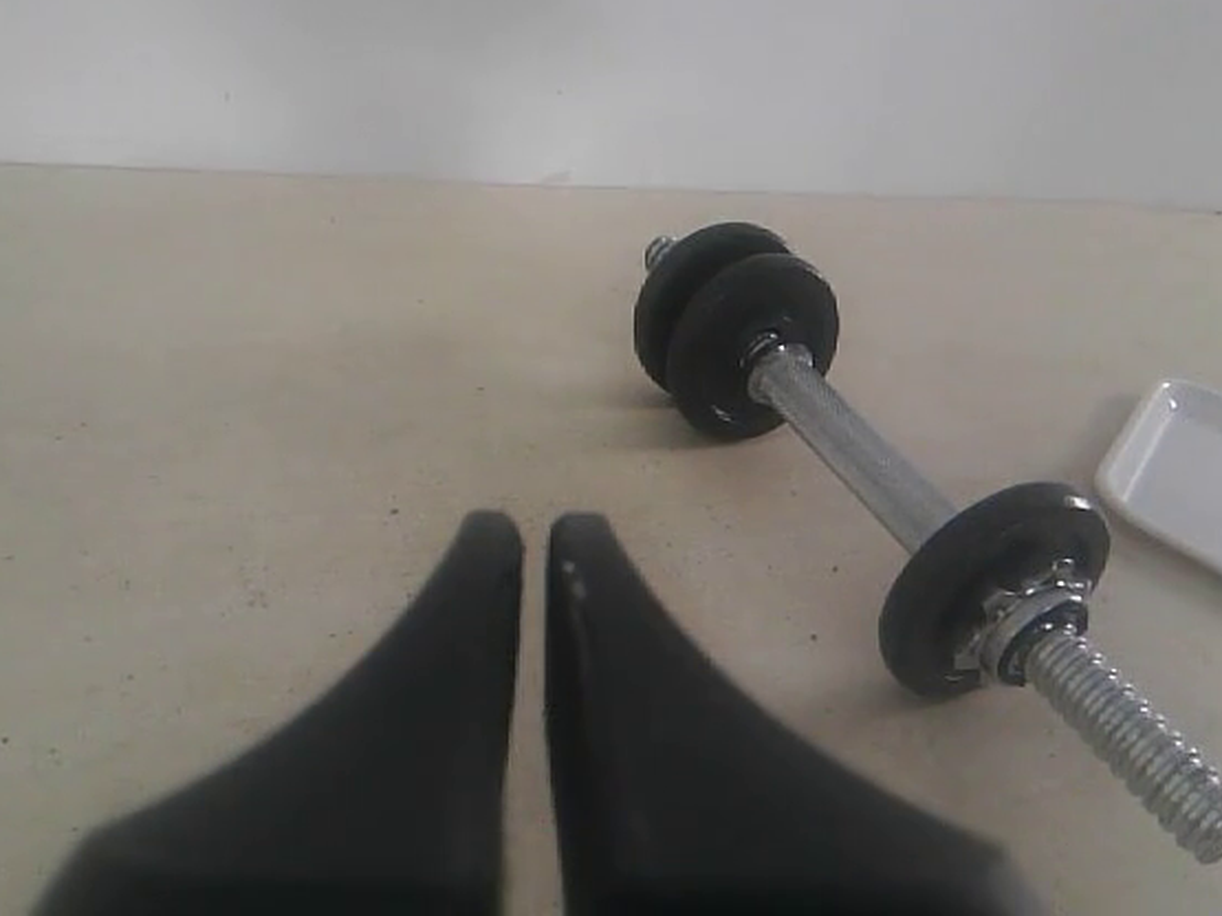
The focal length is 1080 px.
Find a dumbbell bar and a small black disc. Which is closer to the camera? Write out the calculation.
Dumbbell bar: at (736, 315), depth ≈ 47.8 cm
Small black disc: at (1005, 540), depth ≈ 36.1 cm
Comparison: 36.1 < 47.8
Closer: small black disc
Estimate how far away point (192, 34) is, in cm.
59.5
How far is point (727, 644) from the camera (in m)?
0.404
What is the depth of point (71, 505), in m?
0.394
